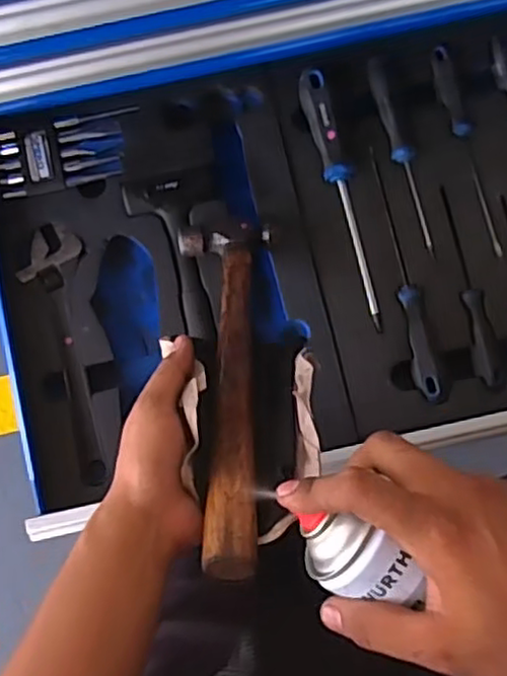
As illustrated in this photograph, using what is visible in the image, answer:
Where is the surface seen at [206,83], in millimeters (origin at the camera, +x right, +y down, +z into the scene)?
(-46, -249, 667)

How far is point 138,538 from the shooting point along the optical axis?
1.331 ft

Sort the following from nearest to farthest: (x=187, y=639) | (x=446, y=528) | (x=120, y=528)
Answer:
(x=446, y=528), (x=120, y=528), (x=187, y=639)

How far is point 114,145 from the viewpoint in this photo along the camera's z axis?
0.65m

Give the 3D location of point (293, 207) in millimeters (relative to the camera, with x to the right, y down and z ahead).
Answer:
(37, -124, 652)

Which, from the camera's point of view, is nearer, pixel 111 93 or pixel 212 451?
pixel 212 451

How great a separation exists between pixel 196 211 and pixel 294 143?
115 millimetres

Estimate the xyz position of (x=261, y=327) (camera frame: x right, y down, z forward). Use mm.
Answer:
(7, -10, 659)

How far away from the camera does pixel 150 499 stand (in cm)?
41.5

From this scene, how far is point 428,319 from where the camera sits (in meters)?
0.65

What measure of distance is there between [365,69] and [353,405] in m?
0.32

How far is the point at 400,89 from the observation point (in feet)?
2.21

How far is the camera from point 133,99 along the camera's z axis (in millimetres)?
658

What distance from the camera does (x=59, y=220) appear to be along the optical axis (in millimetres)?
638

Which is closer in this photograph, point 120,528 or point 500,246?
point 120,528

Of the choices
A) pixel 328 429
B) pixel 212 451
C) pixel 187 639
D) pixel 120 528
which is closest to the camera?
pixel 120 528

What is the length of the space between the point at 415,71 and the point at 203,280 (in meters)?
0.29

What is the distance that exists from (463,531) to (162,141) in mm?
464

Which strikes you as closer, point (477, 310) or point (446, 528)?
point (446, 528)

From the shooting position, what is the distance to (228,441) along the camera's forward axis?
45.5cm

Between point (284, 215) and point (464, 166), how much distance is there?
17.8 centimetres

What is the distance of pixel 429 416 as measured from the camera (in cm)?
64.3

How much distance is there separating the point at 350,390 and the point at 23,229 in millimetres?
343
